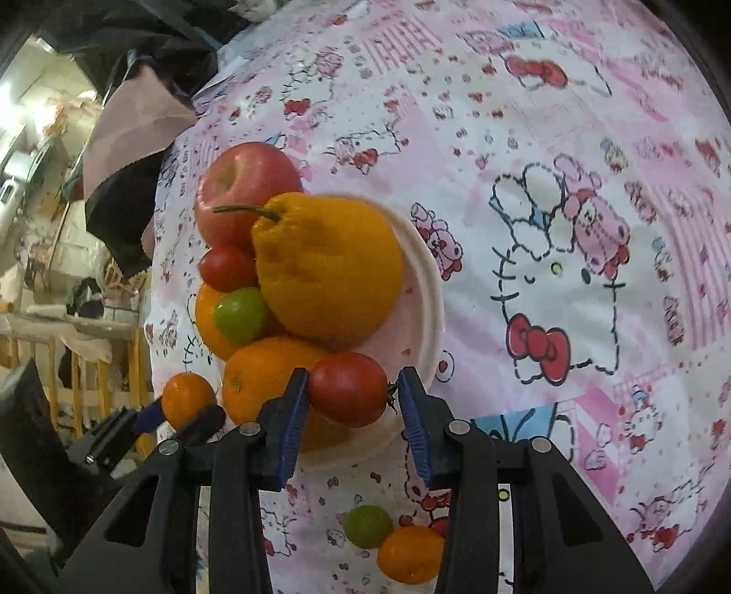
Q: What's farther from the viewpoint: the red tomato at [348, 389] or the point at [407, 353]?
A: Looks like the point at [407, 353].
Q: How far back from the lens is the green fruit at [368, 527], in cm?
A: Close to 14.0 centimeters.
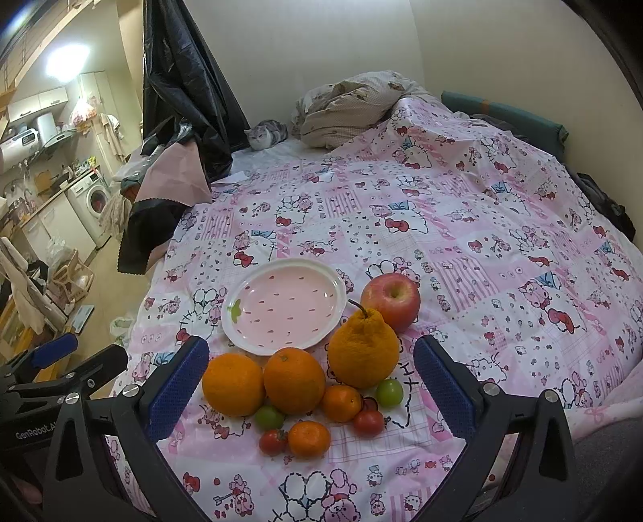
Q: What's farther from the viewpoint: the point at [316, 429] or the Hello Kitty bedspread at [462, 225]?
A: Looks like the Hello Kitty bedspread at [462, 225].
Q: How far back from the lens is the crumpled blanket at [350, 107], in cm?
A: Close to 79.2 centimeters.
